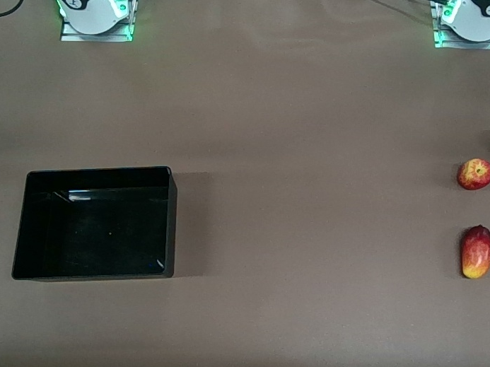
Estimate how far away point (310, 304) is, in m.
1.030
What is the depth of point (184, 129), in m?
1.171
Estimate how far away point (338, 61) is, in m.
1.237
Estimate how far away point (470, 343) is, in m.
1.007
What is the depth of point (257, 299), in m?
1.035
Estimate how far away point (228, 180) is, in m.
1.129
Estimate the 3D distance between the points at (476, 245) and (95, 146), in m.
0.938
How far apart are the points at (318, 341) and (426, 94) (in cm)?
68.6
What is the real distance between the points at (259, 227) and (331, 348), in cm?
31.8
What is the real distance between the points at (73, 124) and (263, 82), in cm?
49.8
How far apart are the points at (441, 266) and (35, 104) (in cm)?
109.2
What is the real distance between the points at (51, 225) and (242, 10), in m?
0.751
